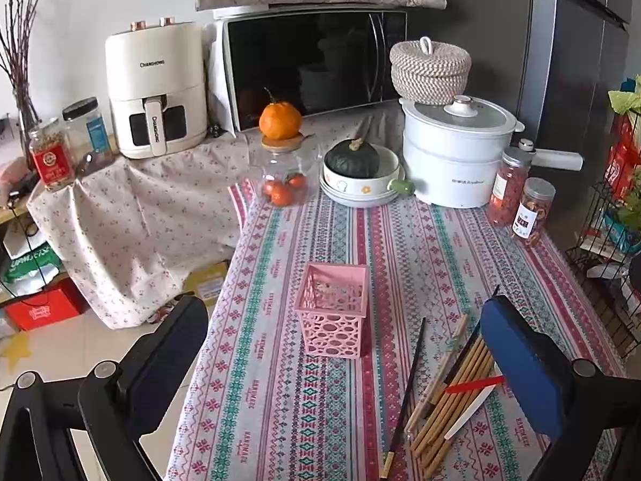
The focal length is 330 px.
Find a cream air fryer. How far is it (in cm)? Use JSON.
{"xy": [155, 70], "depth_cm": 57.1}
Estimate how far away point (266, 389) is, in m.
0.351
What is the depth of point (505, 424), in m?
0.292
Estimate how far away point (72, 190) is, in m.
0.551
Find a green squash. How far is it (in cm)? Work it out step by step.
Pixel: (351, 158)
Endpoints: (324, 158), (379, 158)
Apparent span = 379 - 324 = 55 px
Actual span ≈ 10.8 cm
Distance from the camera = focal length × actual span / apparent span = 330 × 10.8 / 55 = 64.8 cm
